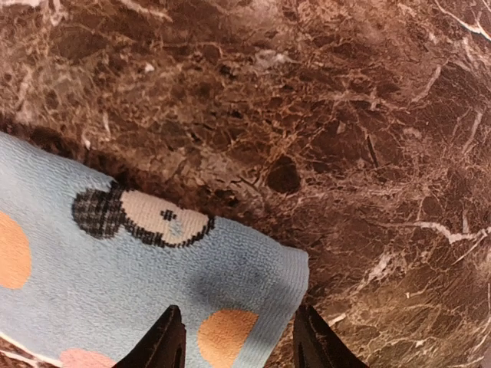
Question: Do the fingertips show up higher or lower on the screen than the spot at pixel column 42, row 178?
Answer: lower

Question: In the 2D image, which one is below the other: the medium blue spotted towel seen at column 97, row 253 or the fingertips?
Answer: the fingertips

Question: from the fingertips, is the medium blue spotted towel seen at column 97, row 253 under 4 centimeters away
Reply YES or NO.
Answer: NO

